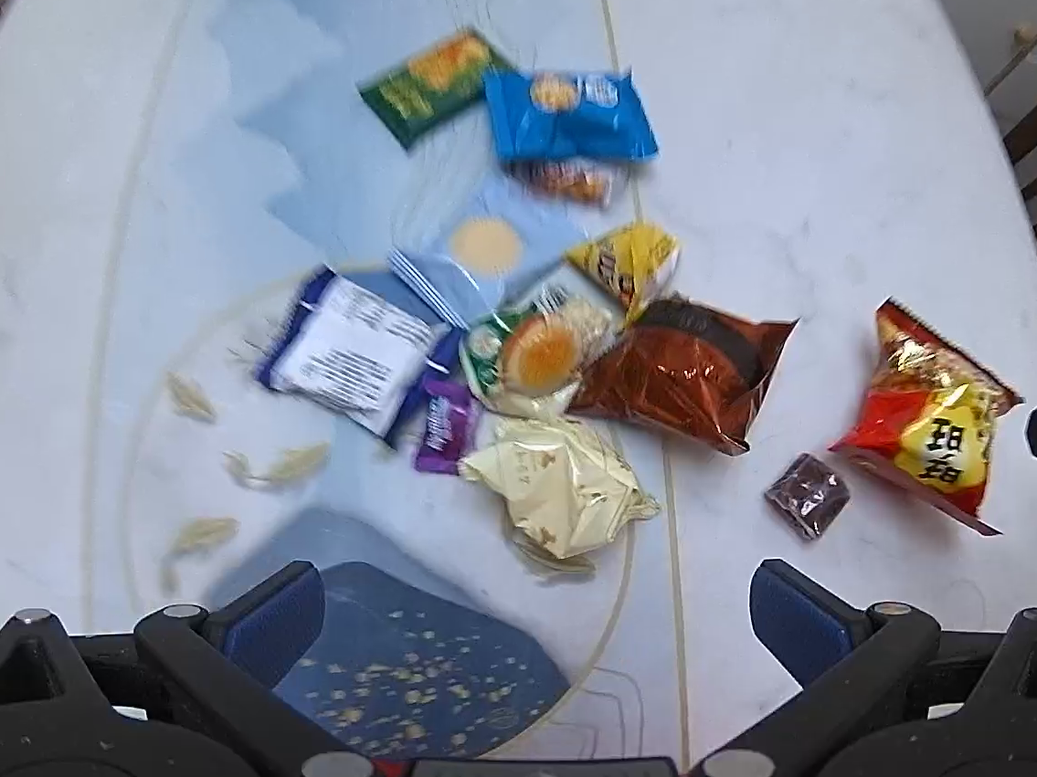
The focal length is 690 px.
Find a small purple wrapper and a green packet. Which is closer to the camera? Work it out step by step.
Small purple wrapper: pixel (452, 412), depth ≈ 30.9 cm
Green packet: pixel (437, 82), depth ≈ 35.4 cm
Comparison: 30.9 < 35.4
Closer: small purple wrapper
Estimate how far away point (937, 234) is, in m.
0.387
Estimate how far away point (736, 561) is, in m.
0.321
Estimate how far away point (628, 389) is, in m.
0.296
